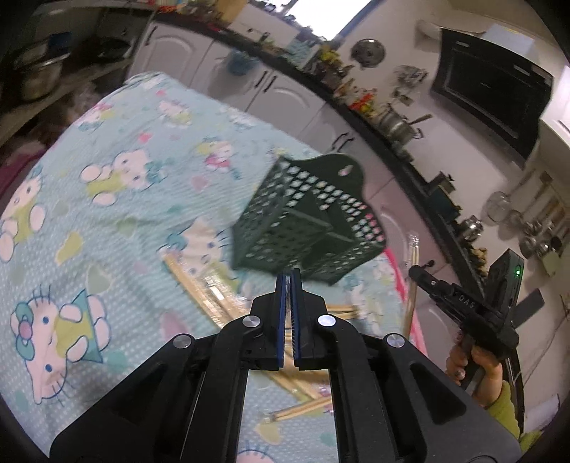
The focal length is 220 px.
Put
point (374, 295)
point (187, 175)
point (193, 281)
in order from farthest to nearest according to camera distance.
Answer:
point (374, 295), point (187, 175), point (193, 281)

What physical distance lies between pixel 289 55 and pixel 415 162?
1.237 meters

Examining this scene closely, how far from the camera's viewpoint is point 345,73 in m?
1.511

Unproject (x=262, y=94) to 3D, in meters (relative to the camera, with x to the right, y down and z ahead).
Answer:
(-0.135, -0.823, 1.179)

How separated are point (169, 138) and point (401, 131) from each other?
1213mm

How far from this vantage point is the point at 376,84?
1.631 metres

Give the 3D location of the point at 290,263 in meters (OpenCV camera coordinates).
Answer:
(0.008, 0.047, 0.278)

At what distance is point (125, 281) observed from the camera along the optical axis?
0.164 m

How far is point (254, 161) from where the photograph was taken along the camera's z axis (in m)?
0.441

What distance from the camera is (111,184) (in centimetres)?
20.7

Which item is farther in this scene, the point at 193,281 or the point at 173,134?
the point at 173,134

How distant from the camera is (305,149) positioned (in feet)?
2.230

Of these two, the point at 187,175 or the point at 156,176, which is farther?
the point at 187,175

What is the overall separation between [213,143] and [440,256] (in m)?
0.677

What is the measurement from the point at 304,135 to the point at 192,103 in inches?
41.88

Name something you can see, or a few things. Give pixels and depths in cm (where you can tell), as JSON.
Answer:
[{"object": "dark green perforated basket", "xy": [303, 214]}, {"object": "table", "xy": [107, 221], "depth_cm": 18.2}]

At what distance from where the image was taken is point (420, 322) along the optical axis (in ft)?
1.712

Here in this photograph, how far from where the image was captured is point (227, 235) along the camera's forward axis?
0.281 m
